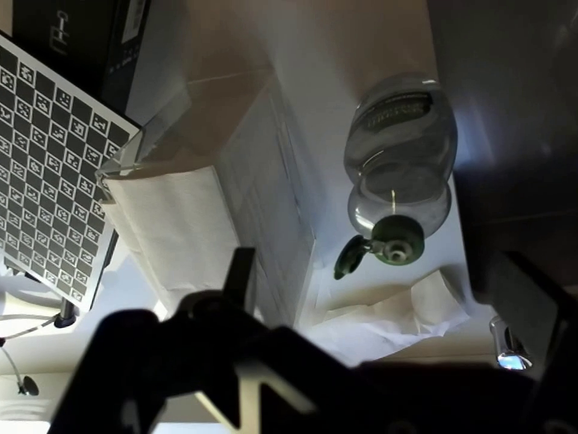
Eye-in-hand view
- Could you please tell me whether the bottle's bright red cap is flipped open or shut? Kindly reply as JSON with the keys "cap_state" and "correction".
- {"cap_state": "open", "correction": "The bottle's cap is green, not bright red."}
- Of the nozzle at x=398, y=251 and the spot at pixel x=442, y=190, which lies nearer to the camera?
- The nozzle at x=398, y=251.
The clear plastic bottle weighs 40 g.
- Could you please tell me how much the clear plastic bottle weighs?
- The clear plastic bottle weighs 40 g.
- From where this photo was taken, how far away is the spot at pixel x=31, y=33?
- Its depth is about 387 millimeters.
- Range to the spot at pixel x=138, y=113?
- Somewhere near 488 millimeters.
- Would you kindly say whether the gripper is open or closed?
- It is open.
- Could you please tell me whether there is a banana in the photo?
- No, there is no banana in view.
